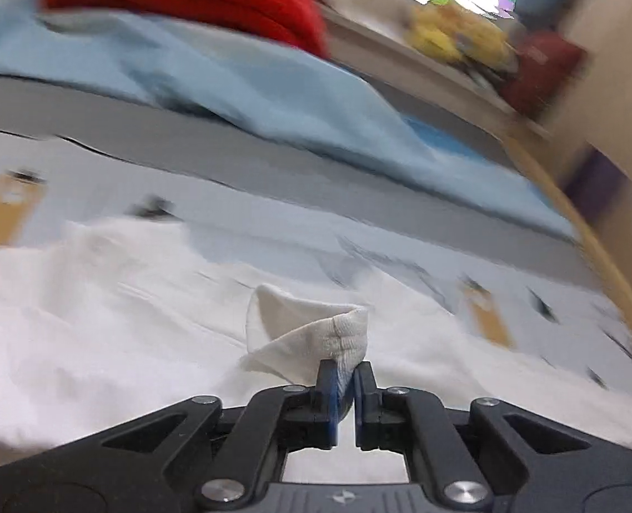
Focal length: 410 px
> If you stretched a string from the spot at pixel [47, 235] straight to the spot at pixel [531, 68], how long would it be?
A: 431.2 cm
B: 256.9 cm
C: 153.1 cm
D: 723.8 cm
C: 153.1 cm
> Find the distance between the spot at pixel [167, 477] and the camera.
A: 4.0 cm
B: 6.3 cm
B: 6.3 cm
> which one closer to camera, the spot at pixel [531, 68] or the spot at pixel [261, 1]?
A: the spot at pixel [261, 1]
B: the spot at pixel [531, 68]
A: the spot at pixel [261, 1]
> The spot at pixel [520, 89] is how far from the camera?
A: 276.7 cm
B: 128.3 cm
B: 128.3 cm
